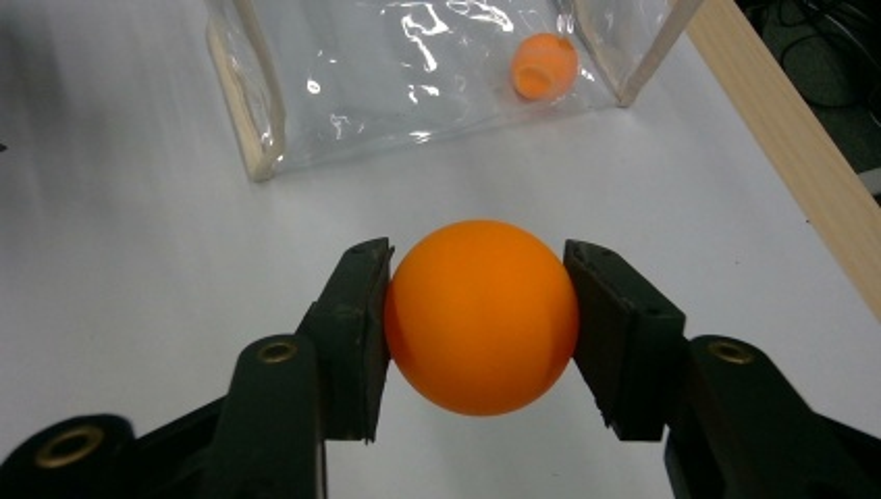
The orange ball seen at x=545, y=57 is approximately 3.8 cm in width.
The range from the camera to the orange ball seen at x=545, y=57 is 26.4 cm.
